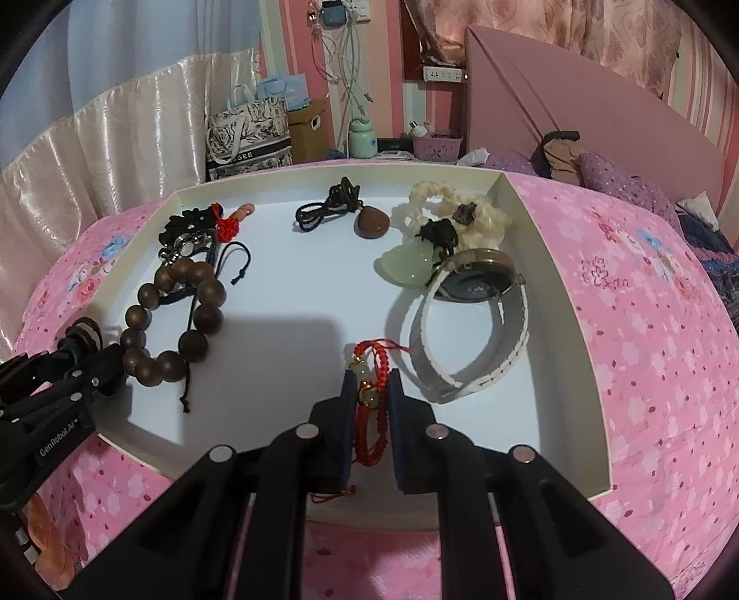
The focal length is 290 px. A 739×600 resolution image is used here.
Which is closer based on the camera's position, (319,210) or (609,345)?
(609,345)

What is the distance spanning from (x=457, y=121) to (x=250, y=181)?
3.460 ft

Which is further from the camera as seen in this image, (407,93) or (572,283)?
(407,93)

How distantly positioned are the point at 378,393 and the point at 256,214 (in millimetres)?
205

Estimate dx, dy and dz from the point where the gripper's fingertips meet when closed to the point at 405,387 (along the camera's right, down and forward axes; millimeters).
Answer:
(16, 5, 6)

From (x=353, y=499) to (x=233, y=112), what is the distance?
2.882 ft

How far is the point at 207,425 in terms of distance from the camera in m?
0.12

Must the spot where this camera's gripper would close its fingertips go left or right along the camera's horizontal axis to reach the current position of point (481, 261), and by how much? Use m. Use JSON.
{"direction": "right", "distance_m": 0.053}

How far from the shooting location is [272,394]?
136 mm

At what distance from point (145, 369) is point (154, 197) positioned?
25.01 inches

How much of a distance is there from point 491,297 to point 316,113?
1.00m

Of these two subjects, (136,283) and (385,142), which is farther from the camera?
(385,142)

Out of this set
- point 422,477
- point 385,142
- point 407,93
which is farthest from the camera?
point 385,142

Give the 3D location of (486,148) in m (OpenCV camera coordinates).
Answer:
(0.424, -0.572, 0.879)

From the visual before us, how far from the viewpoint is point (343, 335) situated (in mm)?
156

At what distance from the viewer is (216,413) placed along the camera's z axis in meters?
0.13

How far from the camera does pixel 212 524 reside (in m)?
0.04

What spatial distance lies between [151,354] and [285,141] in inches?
30.50

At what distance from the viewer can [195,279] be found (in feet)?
0.55

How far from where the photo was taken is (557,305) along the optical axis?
0.13 metres

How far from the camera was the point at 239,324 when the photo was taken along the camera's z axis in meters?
0.17

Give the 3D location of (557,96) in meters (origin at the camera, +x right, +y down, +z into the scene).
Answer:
(0.700, -0.777, 0.682)

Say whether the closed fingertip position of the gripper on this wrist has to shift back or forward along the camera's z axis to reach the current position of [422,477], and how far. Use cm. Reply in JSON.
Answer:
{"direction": "back", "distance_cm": 6.7}

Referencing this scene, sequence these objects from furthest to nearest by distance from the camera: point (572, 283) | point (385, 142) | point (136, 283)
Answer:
point (385, 142) → point (136, 283) → point (572, 283)

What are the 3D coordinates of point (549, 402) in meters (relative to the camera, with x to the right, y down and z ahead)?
(0.091, 0.051, 0.118)

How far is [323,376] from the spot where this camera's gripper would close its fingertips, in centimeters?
2.8

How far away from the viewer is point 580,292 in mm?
157
